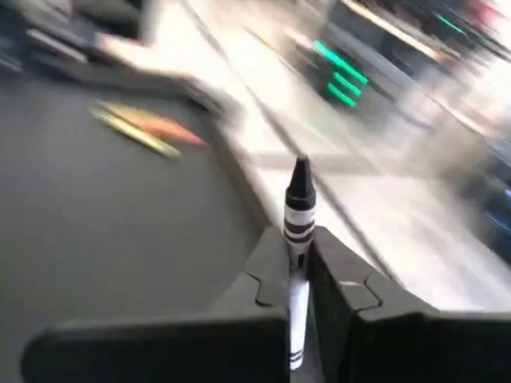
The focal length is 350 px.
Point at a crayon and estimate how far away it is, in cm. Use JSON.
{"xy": [116, 122], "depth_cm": 48.0}
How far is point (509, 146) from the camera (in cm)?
243.8
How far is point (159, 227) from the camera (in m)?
0.372
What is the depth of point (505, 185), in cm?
242.1
